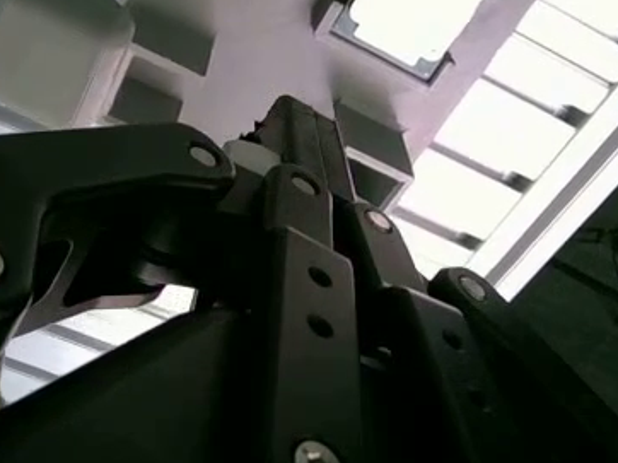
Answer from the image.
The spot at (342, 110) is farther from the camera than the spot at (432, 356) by 20 cm.
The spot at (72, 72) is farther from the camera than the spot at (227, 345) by 5 cm.
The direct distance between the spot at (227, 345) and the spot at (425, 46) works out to 21 cm.
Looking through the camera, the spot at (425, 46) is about 27 cm away.
